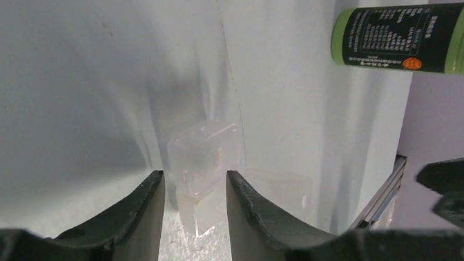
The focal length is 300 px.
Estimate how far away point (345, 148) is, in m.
0.353
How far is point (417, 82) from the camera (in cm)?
54.5
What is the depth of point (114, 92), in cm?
13.0
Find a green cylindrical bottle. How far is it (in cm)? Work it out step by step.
Pixel: (427, 36)
Endpoints: (410, 5), (410, 70)
Span in pixels = 70 - 5 = 65 px
Actual span ~ 4.7 cm
Distance = focal length * actual span / span in pixels = 300 * 4.7 / 65 = 21.7 cm
